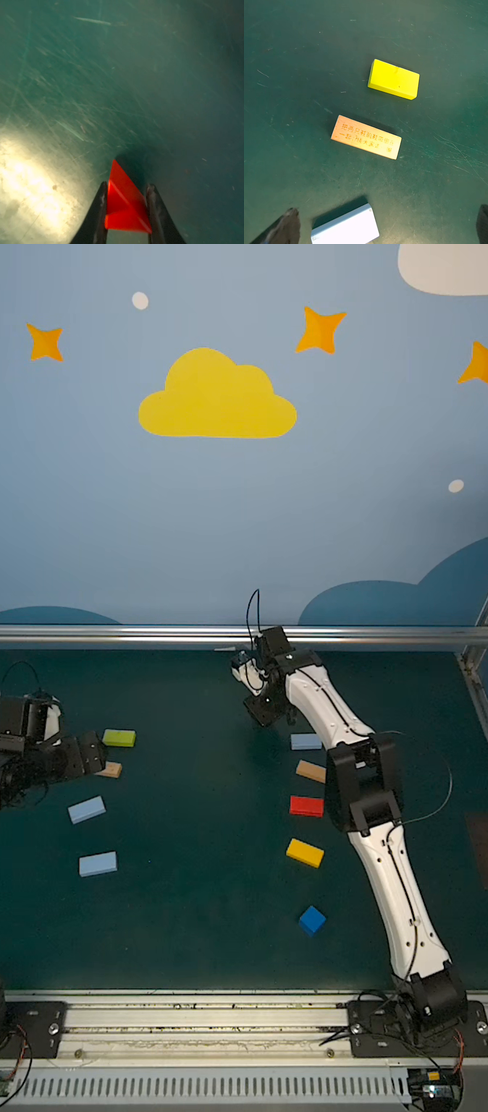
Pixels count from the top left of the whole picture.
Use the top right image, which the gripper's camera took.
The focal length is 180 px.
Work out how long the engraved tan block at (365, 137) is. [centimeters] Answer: Approximately 7.3 centimetres
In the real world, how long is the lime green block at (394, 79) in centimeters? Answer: Approximately 5.9 centimetres
